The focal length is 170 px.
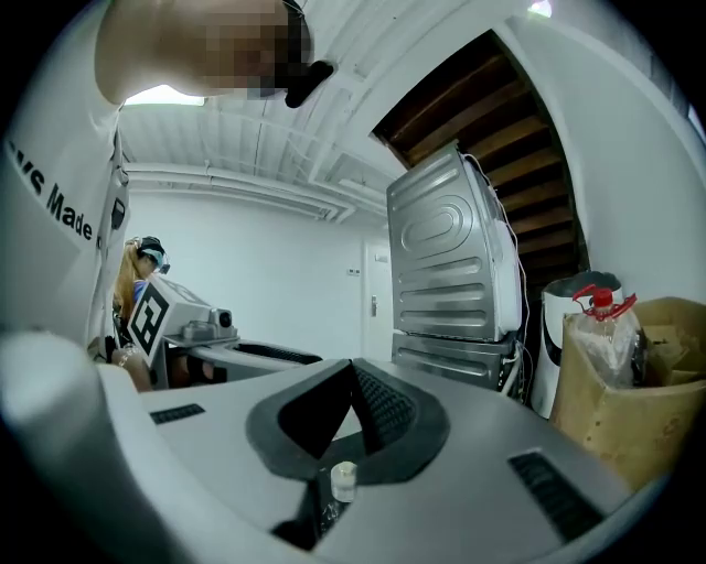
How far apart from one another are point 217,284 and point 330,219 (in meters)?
1.63

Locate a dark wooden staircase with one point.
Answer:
(496, 121)

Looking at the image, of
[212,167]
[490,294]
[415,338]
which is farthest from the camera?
[212,167]

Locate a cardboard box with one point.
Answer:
(619, 418)

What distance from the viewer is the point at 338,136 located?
1.08 metres

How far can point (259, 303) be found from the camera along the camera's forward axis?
174.2 centimetres

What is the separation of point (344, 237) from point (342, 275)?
0.58m

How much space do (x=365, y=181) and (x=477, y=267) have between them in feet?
5.80

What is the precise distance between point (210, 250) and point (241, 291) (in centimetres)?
58.5

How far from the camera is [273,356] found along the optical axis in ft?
0.57

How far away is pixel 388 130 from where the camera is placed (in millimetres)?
1176

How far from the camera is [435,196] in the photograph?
0.64m

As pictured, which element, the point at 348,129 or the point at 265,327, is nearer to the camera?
the point at 348,129

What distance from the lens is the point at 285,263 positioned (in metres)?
1.94

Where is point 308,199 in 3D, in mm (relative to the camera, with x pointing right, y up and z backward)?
(-525, 957, -1848)

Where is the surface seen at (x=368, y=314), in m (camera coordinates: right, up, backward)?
(0.245, -0.514, -2.457)

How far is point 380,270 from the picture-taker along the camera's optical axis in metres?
2.68

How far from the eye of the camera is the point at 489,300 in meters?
0.46

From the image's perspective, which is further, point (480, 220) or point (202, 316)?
point (480, 220)
